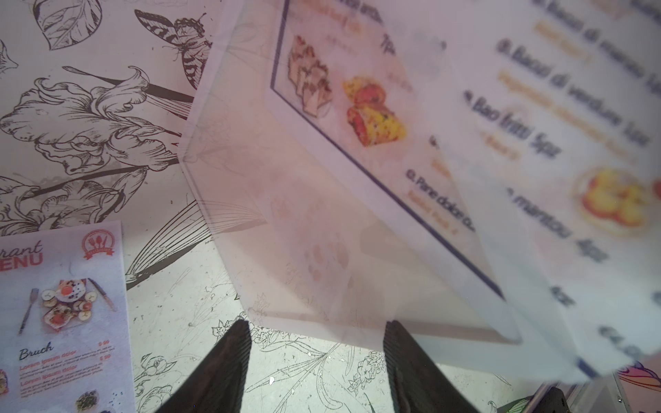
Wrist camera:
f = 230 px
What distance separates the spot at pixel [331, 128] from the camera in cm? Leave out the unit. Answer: 9
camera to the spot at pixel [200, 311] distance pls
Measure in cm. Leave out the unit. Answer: 21
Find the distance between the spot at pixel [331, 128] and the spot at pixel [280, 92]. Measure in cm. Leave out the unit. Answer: 3
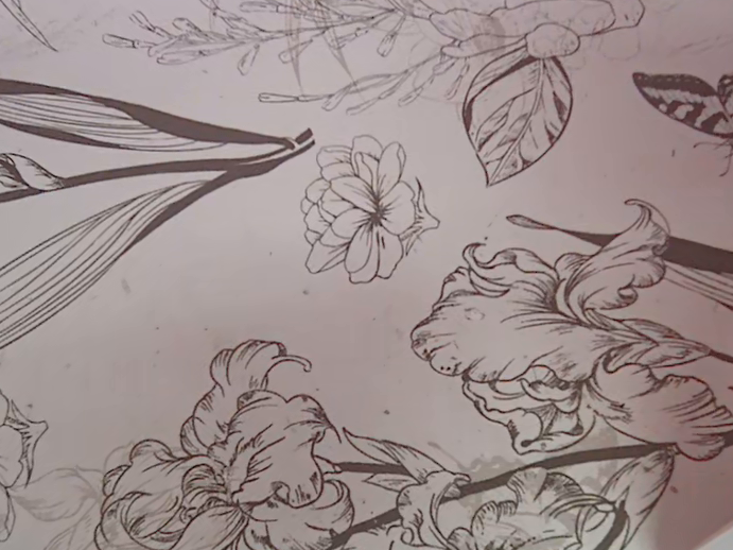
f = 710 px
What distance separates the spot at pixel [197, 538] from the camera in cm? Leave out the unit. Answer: 24
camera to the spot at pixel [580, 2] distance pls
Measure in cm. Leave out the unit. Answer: 34
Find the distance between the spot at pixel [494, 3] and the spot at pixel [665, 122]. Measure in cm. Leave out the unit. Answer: 9
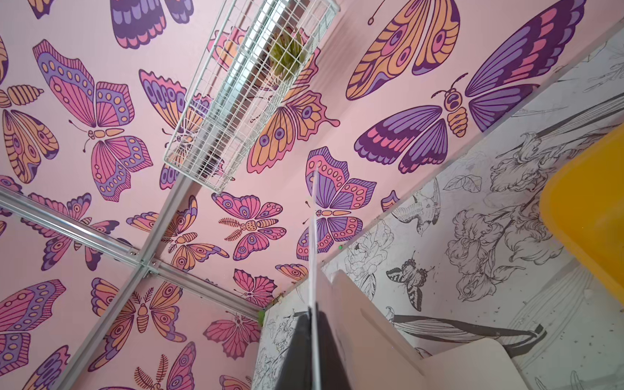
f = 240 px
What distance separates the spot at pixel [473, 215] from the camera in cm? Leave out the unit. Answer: 38
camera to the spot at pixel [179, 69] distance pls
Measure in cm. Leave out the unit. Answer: 43
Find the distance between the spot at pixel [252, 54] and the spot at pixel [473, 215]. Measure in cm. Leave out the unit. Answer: 41
